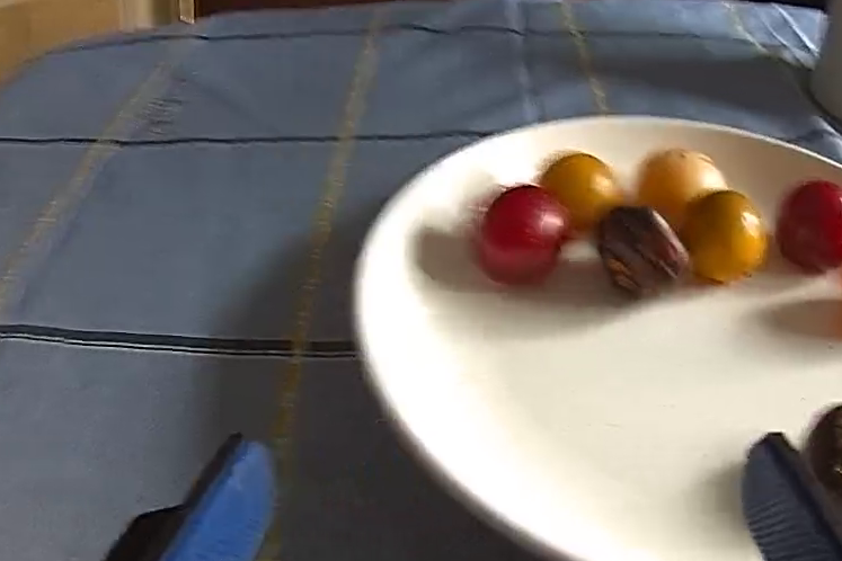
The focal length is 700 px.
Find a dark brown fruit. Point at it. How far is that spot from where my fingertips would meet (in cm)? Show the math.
Where the fingertips would meet: at (504, 444), depth ≈ 13.1 cm
Dark brown fruit: at (643, 251), depth ≈ 26.1 cm
Ahead = object depth - fingertip depth = 26.1 - 13.1 = 13.0 cm
Right of the fingertips ≈ 5.2 cm
Down from the fingertips ≈ -3.9 cm
Total distance = √(ahead² + right² + down²) = √(13.0² + 5.2² + (-3.9)²) = 14.5 cm
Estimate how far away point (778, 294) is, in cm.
28.0
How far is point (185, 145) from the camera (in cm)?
37.2
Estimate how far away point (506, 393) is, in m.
0.23
